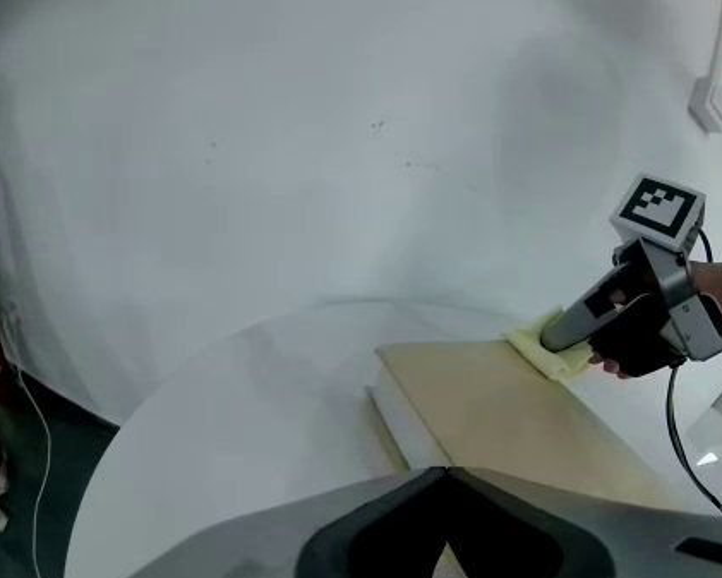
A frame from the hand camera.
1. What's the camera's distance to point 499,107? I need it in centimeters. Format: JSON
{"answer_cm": 30.6}
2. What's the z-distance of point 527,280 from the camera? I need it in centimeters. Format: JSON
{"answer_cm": 38.3}
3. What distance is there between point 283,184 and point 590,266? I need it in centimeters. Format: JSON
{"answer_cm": 52.6}
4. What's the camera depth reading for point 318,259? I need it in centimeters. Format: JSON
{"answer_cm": 42.8}
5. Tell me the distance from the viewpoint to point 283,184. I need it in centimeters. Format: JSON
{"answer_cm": 39.5}
